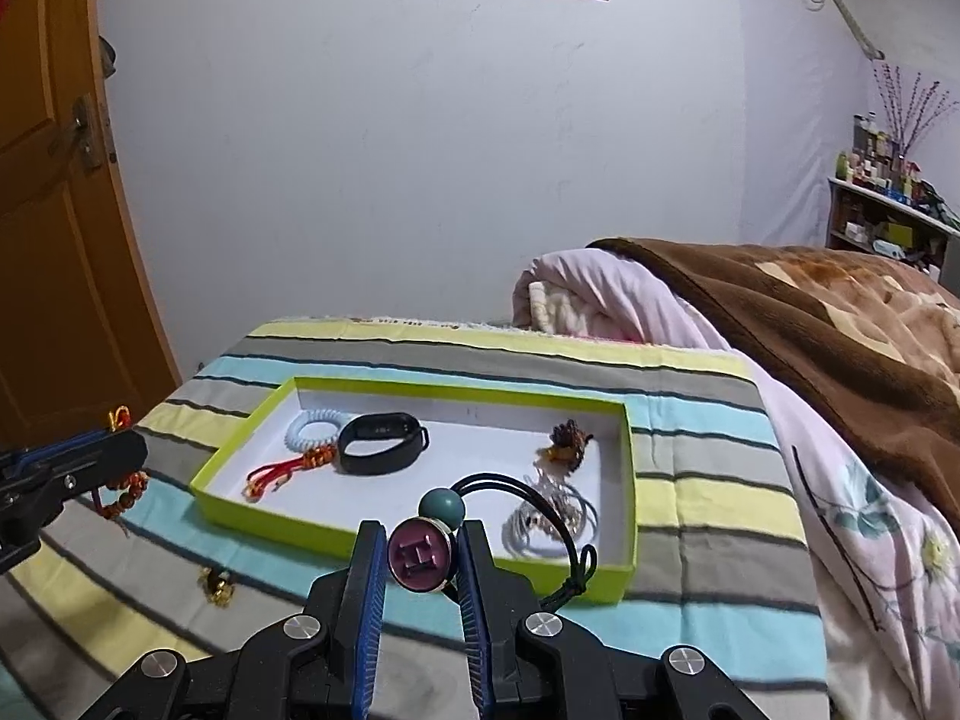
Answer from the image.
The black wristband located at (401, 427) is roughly 7.1 cm across.
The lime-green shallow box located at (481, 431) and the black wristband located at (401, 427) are 6.2 cm apart.
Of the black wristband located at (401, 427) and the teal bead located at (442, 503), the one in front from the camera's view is the teal bead.
